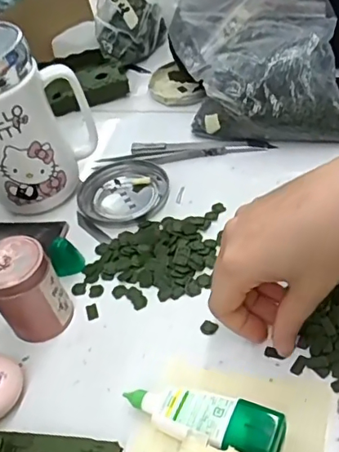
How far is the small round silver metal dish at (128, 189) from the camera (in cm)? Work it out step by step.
Edges: (77, 193), (169, 193)
Actual span ~ 8.1 cm
Span in pixels = 169 - 77 = 92 px
Focal length ~ 520 px
Distance = focal length * actual span / span in pixels = 520 * 8.1 / 92 = 45.8 cm
